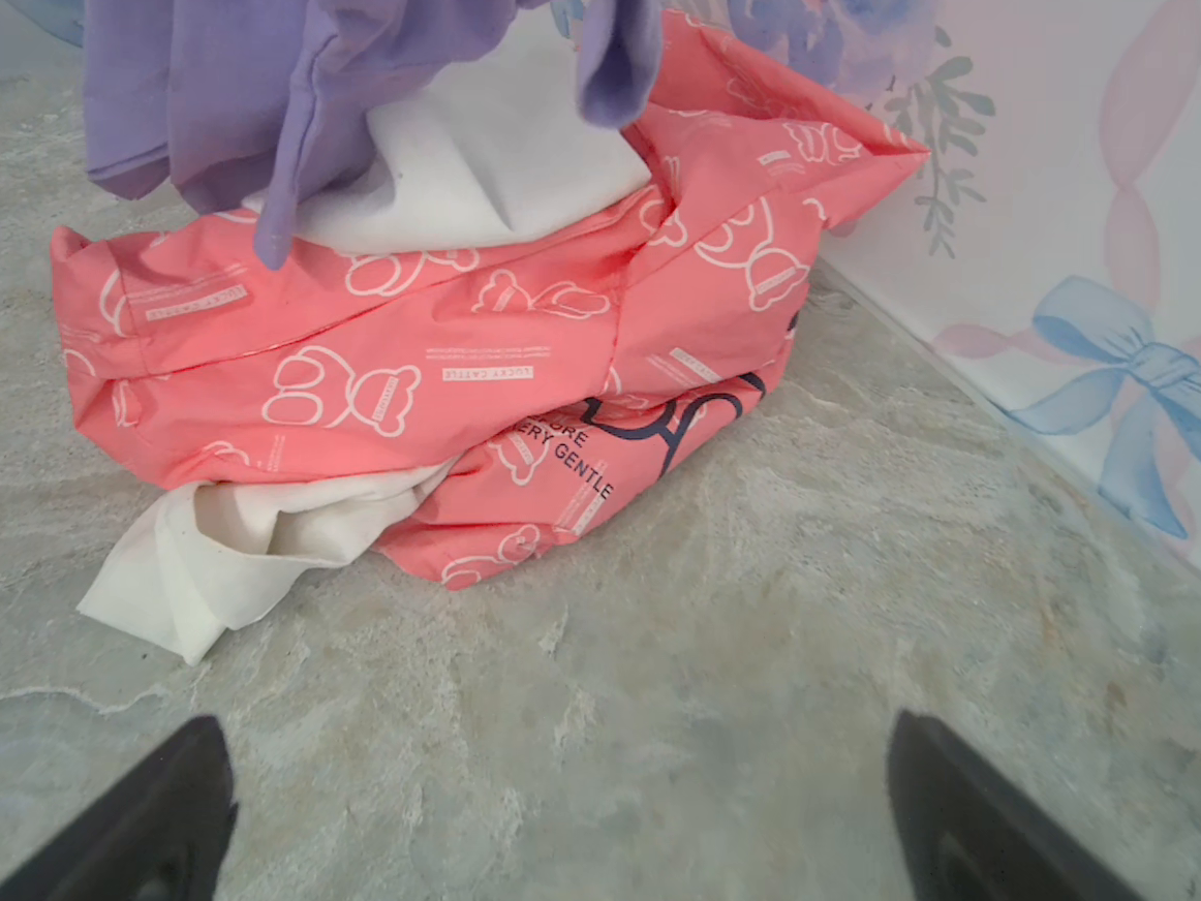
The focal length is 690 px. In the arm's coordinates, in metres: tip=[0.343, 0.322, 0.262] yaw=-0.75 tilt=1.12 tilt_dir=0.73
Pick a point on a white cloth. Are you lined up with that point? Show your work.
White cloth: pixel (206, 561)
Going straight down, the gripper lands at: (447, 861)
Error right in the image ≈ -0.107 m
Error up in the image ≈ 0.089 m
Image right, in the arm's axes = (cos(yaw), sin(yaw)) = (cos(-0.75), sin(-0.75)) = (0.732, -0.682)
Image up, in the arm's axes = (-sin(yaw), cos(yaw)) = (0.682, 0.732)
Move = error right · image right + error up · image up = -0.107 · (0.732, -0.682) + 0.089 · (0.682, 0.732) = (-0.018, 0.138) m
Goal = tip + move = (0.343, 0.322) + (-0.018, 0.138) = (0.325, 0.460) m
Distance to move = √((-0.018)² + 0.138²) = 0.139 m
Lined up (within 0.02 m)? 0.139 ≥ 0.02, so no
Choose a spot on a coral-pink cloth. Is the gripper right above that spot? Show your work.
Coral-pink cloth: pixel (516, 360)
Going straight down, the gripper lands at: (447, 861)
Error right in the image ≈ 0.009 m
Error up in the image ≈ 0.178 m
Image right, in the arm's axes = (cos(yaw), sin(yaw)) = (cos(-0.75), sin(-0.75)) = (0.732, -0.682)
Image up, in the arm's axes = (-sin(yaw), cos(yaw)) = (0.682, 0.732)
Move = error right · image right + error up · image up = 0.009 · (0.732, -0.682) + 0.178 · (0.682, 0.732) = (0.128, 0.124) m
Goal = tip + move = (0.343, 0.322) + (0.128, 0.124) = (0.471, 0.446) m
Distance to move = √(0.128² + 0.124²) = 0.178 m
Lined up (within 0.02 m)? 0.178 ≥ 0.02, so no
